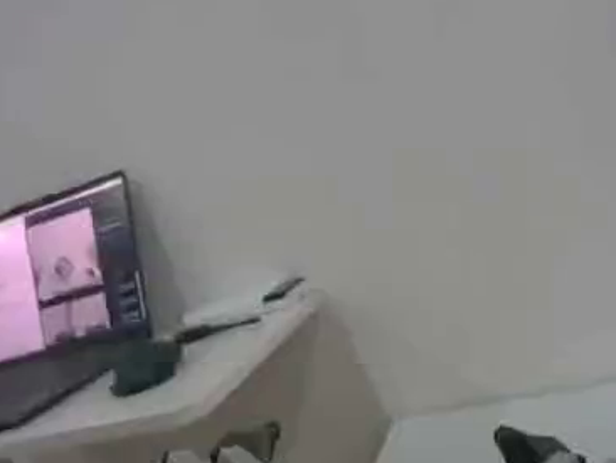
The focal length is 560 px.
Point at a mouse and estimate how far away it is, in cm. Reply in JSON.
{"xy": [147, 367], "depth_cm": 56.8}
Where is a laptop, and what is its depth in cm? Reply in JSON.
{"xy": [49, 280], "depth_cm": 86.8}
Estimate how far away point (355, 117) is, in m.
0.728
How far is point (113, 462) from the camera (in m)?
1.002
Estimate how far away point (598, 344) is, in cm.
71.1
